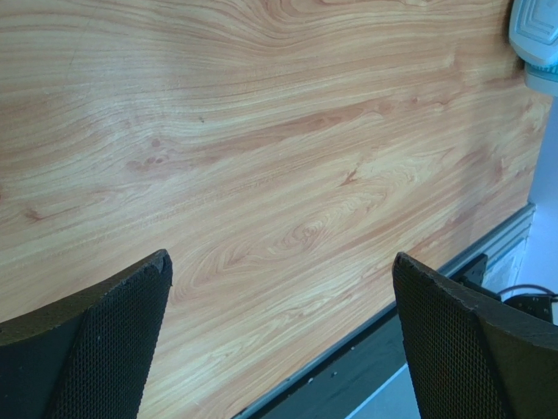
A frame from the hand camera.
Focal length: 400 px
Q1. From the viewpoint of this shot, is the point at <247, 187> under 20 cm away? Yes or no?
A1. no

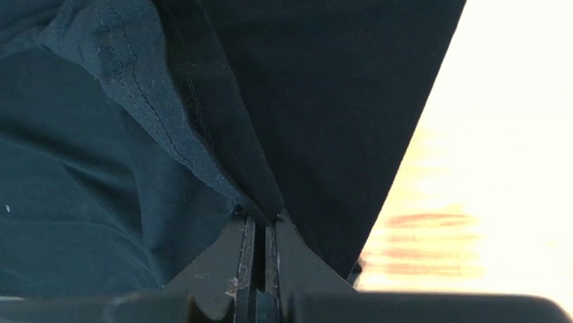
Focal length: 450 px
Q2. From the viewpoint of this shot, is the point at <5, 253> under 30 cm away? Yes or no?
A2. no

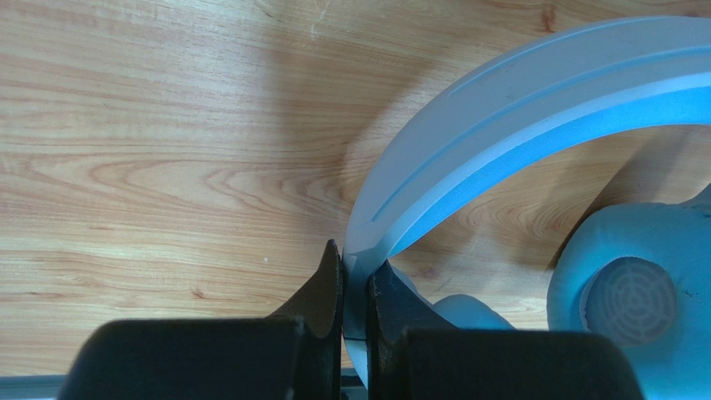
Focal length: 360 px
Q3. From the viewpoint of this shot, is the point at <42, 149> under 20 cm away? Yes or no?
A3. yes

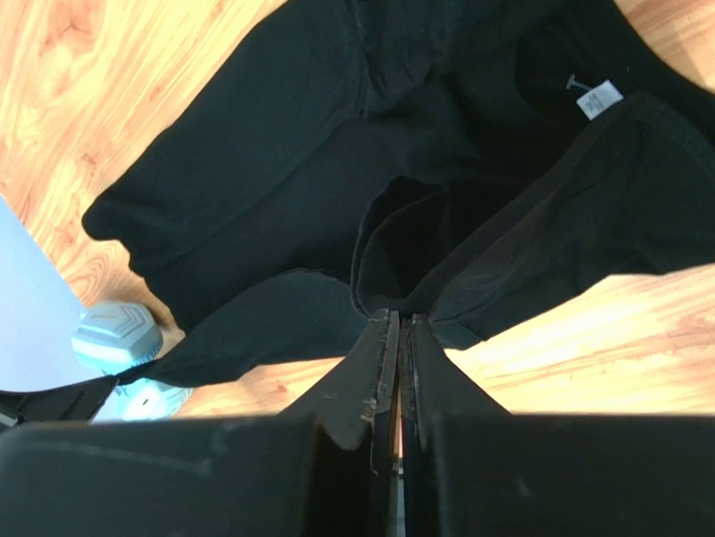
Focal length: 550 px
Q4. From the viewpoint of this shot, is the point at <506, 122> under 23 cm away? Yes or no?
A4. no

